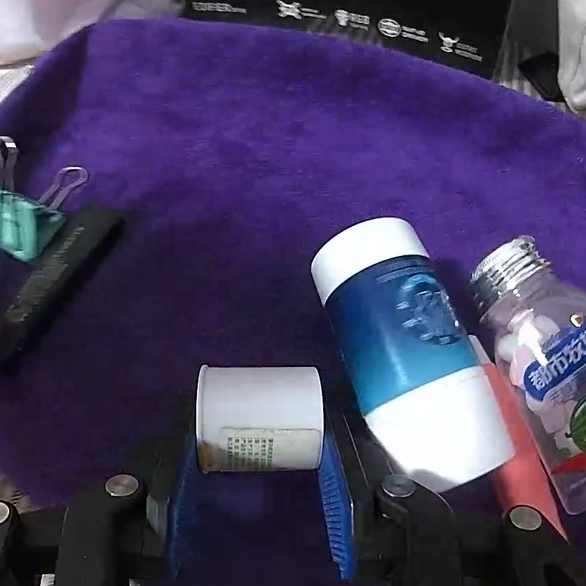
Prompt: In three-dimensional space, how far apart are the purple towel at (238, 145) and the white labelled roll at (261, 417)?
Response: About 129 millimetres

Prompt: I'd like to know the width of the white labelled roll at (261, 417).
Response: About 31 millimetres

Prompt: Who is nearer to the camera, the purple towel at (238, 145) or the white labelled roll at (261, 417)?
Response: The white labelled roll

